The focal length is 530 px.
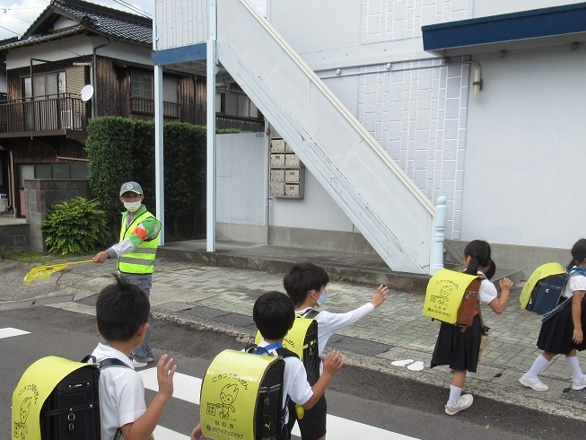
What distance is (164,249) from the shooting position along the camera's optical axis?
11.4 m

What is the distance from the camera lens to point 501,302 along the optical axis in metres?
3.86

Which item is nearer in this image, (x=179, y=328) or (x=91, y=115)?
(x=179, y=328)

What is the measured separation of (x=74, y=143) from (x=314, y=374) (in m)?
17.1

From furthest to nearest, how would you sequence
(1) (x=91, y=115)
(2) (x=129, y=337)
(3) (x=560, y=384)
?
(1) (x=91, y=115) > (3) (x=560, y=384) > (2) (x=129, y=337)

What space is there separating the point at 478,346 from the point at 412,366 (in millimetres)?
1163

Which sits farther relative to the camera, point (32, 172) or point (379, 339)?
point (32, 172)

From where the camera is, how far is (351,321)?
3326 millimetres

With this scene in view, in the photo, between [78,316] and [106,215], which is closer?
[78,316]

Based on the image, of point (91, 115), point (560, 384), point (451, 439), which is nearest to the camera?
point (451, 439)

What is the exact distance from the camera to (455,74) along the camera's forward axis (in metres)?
9.27

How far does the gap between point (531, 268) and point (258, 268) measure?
482cm

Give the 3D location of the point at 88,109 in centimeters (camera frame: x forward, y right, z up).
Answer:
(1736, -666, 361)

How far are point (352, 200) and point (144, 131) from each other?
6476 mm

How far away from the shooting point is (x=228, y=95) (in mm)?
21175

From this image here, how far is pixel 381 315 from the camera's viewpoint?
7.00 metres

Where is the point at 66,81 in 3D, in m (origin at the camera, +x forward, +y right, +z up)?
(18.07, -7.65, 4.69)

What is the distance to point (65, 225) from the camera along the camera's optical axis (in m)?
11.8

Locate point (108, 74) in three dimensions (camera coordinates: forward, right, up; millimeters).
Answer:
(17361, -6019, 4721)

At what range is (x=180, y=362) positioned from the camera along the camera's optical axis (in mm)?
5653

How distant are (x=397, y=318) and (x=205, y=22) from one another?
721cm

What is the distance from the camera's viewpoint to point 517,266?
882cm

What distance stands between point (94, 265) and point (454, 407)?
866 cm
